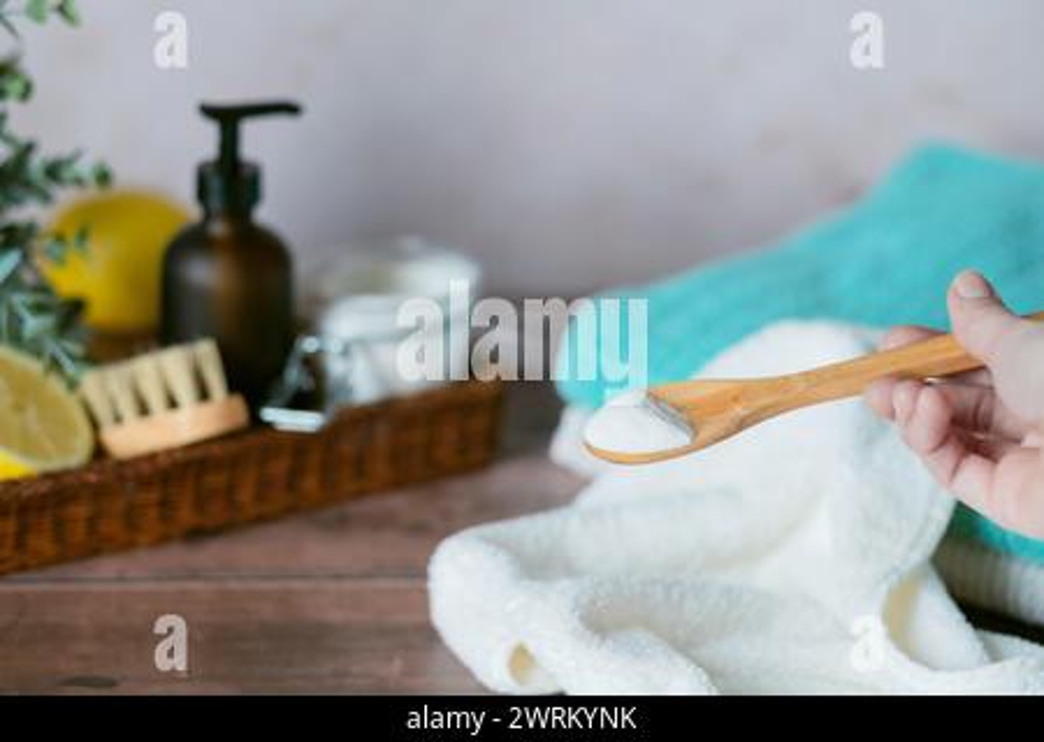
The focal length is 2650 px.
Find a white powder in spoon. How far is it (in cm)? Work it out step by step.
Pixel: (636, 427)
Endpoints: (588, 423), (692, 432)
Apparent span = sqrt((692 - 588)^2 + (432 - 423)^2) = 104 px
Physical span: about 4.6 cm
Depth = focal length * physical span / apparent span = 2650 * 4.6 / 104 = 117.2 cm
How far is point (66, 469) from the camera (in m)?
1.348
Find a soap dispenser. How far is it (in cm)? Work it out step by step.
Pixel: (230, 267)
Endpoints: (226, 107), (251, 406)
Apparent span = sqrt((251 - 226)^2 + (406 - 107)^2) = 300 px
Physical span: about 16.3 cm
Depth = focal length * physical span / apparent span = 2650 * 16.3 / 300 = 144.0 cm
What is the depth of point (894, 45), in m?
1.709
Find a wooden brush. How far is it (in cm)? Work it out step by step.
Pixel: (163, 399)
Endpoints: (89, 409), (242, 397)
Apparent span = sqrt((242 - 89)^2 + (409 - 397)^2) = 153 px
Physical span: about 8.1 cm
Depth = focal length * physical span / apparent span = 2650 * 8.1 / 153 = 140.3 cm
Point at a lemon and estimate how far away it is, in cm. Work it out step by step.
Pixel: (117, 256)
Endpoints: (103, 330), (131, 191)
Apparent span = sqrt((131 - 103)^2 + (330 - 191)^2) = 142 px
Physical span: about 8.3 cm
Depth = focal length * physical span / apparent span = 2650 * 8.3 / 142 = 154.9 cm
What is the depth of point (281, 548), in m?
1.387
